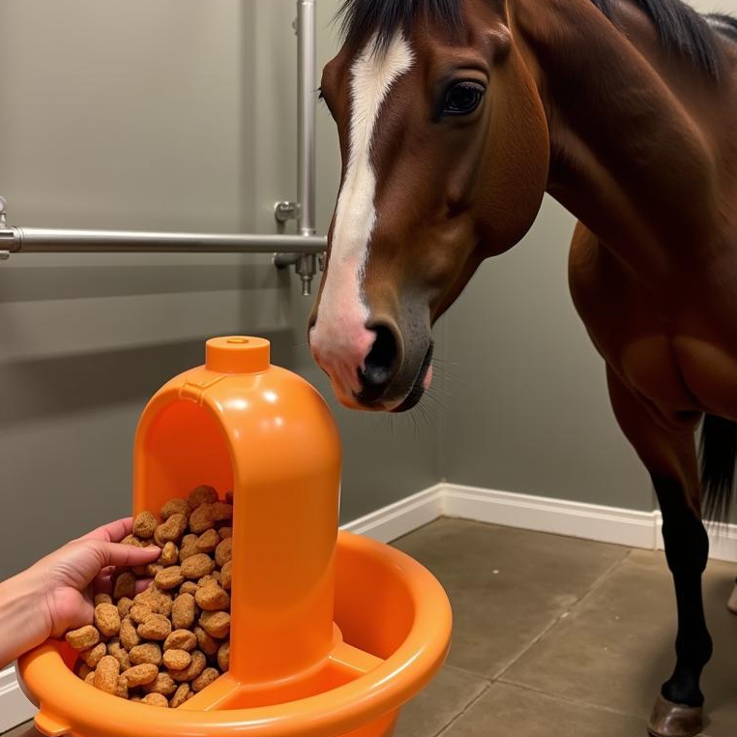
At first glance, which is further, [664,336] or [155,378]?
[155,378]

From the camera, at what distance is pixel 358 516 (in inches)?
83.1

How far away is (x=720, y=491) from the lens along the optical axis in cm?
173

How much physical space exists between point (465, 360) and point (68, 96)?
4.72ft

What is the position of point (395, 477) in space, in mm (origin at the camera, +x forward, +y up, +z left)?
(2259, -312, -79)

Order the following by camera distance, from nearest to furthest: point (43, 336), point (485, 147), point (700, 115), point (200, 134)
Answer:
point (485, 147), point (700, 115), point (43, 336), point (200, 134)

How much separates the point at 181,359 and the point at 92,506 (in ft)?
1.07

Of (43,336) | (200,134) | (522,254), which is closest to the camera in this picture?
(43,336)

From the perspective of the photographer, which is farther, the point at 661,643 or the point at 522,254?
the point at 522,254

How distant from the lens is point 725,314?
1.04 metres

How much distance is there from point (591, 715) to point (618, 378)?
0.58 m

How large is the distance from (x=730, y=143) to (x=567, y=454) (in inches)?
52.6

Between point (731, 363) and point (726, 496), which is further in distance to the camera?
point (726, 496)

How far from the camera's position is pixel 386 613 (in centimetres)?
72

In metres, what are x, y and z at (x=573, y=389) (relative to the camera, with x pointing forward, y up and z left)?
(2.23, -0.06, -0.60)

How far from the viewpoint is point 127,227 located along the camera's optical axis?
1467 mm

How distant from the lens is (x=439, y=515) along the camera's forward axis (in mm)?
2485

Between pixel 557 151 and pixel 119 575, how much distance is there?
0.68 metres

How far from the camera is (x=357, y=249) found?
2.19ft

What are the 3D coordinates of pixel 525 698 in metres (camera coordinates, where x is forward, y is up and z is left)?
(1.40, -0.59, -0.28)

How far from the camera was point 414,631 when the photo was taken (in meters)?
0.59

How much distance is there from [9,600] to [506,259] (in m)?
1.89

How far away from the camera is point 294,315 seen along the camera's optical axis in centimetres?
185
